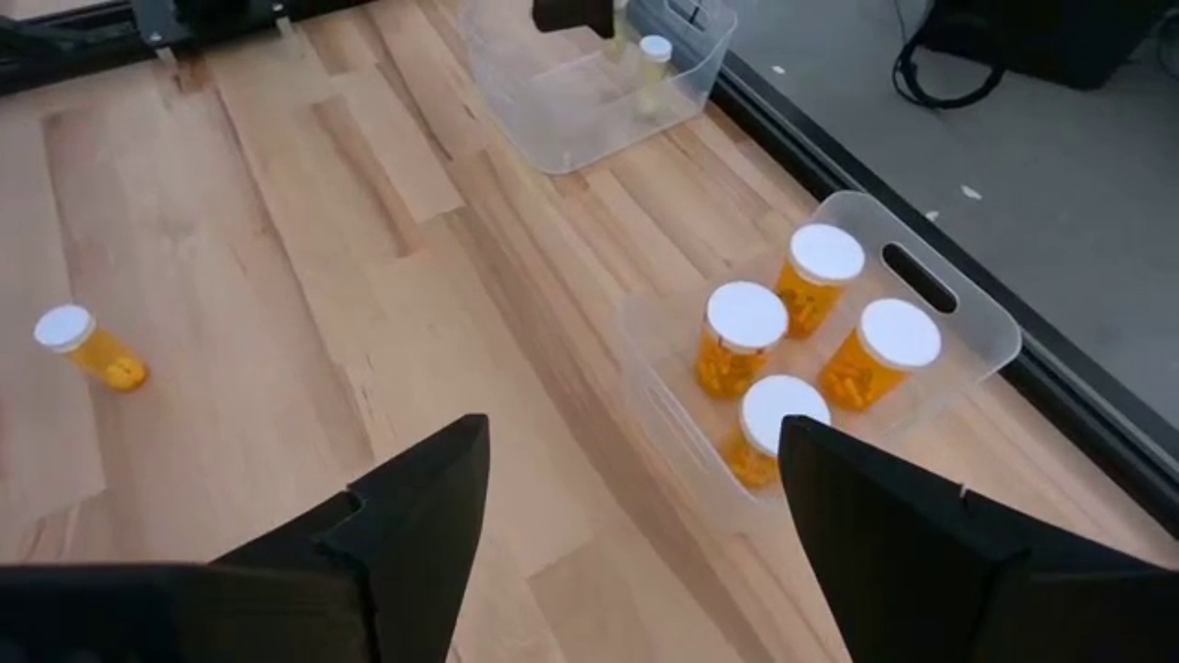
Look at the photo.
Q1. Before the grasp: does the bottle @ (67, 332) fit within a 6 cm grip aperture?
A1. yes

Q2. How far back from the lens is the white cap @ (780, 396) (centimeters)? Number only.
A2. 31.1

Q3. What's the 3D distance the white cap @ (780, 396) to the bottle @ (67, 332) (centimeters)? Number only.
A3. 38.7

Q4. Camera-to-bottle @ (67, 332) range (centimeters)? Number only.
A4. 32.4

